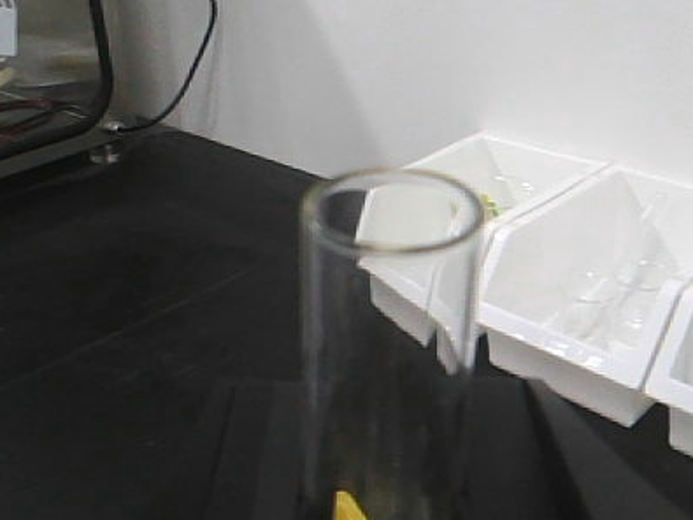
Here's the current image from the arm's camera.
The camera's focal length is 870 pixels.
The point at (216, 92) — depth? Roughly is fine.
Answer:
Its depth is about 1.22 metres.
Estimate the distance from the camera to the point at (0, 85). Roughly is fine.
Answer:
Close to 1.11 metres.
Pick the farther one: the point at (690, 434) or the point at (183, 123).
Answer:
The more distant is the point at (183, 123).
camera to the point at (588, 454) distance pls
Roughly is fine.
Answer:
Its depth is about 0.09 metres.
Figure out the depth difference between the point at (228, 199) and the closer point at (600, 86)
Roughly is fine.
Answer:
About 0.29 metres further away.
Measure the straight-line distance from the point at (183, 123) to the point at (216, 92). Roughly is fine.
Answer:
roughly 0.11 metres
